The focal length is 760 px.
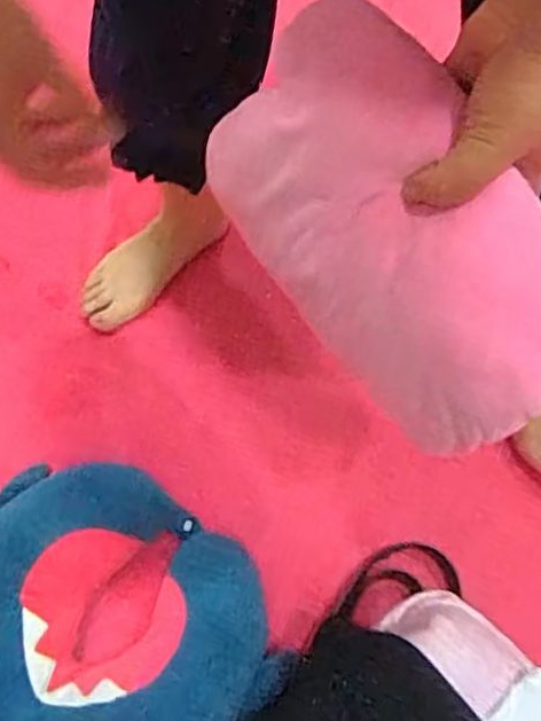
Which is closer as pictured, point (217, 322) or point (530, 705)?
point (530, 705)

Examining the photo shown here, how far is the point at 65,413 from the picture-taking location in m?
0.891

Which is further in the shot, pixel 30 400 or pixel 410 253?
pixel 30 400

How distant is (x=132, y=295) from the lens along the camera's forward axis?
0.924 meters

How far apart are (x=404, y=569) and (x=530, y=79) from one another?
0.588 m

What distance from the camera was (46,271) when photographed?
3.171ft

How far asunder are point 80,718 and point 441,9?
110.2 cm

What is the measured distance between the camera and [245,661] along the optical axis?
2.469ft

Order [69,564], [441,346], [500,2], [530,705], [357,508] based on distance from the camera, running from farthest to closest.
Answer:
1. [357,508]
2. [69,564]
3. [530,705]
4. [441,346]
5. [500,2]

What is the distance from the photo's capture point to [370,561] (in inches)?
33.30

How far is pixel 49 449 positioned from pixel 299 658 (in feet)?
1.164

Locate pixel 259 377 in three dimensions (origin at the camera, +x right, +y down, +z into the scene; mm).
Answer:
(-14, 21, 934)

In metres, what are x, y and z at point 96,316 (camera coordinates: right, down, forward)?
(-0.212, -0.053, 0.917)

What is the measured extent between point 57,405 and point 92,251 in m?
0.213

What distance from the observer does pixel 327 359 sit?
36.98 inches

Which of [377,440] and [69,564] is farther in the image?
[377,440]

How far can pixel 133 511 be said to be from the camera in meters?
0.831

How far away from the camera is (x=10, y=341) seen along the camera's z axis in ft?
3.024

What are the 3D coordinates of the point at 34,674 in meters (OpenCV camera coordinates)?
(-0.221, 0.294, 0.715)

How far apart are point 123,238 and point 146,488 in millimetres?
329

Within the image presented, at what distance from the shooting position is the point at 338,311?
0.480 meters

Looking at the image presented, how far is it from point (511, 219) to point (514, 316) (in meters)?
0.051

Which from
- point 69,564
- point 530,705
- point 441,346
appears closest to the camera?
point 441,346
